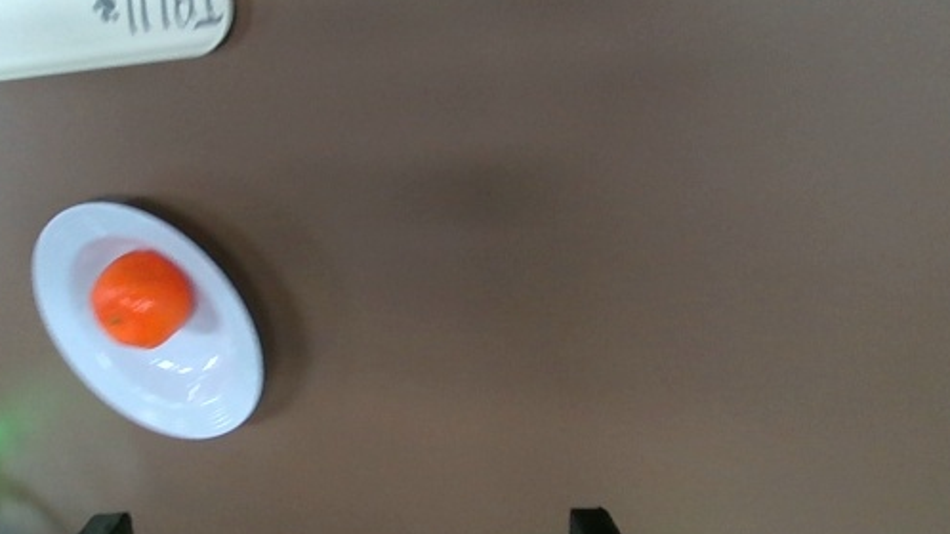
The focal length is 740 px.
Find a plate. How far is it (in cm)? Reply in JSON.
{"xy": [193, 388], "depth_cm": 62.6}
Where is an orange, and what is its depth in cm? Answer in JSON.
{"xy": [142, 298], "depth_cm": 54.5}
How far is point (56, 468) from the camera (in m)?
0.822
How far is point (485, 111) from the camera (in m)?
0.430
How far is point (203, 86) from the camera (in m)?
0.502
